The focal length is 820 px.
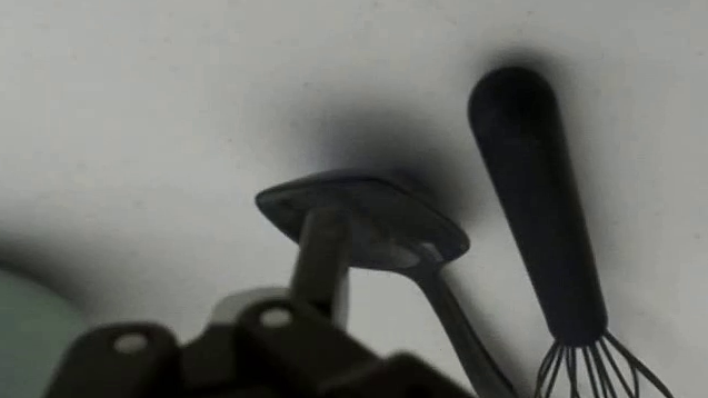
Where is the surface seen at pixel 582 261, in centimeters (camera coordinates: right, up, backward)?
(7.6, -2.1, -26.5)

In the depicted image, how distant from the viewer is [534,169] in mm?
227

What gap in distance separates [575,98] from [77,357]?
0.162 meters

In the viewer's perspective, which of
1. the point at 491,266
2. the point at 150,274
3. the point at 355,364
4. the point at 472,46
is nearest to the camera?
the point at 355,364

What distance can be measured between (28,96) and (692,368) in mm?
288

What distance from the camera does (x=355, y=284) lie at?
329mm

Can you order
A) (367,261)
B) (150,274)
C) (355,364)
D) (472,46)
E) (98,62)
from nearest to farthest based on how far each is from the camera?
(355,364) → (472,46) → (98,62) → (367,261) → (150,274)

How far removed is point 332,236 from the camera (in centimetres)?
14.3

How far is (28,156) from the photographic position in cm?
28.1

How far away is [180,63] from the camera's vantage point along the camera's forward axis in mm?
237

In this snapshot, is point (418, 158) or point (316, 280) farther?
point (418, 158)

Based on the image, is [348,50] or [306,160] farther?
[306,160]

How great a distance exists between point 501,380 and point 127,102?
0.685ft

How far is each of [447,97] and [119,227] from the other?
14.4 cm

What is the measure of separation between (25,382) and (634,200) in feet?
0.748

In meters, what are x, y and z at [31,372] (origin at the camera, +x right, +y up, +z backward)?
(-0.119, -0.064, -0.319)

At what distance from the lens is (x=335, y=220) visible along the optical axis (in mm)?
151

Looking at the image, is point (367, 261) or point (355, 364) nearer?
point (355, 364)

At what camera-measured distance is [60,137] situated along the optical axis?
27.1 centimetres

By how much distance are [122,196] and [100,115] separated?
1.73 inches

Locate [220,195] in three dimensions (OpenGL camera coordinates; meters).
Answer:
(-0.046, 0.002, -0.290)

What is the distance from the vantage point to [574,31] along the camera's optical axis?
0.208m

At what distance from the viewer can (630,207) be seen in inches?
10.47
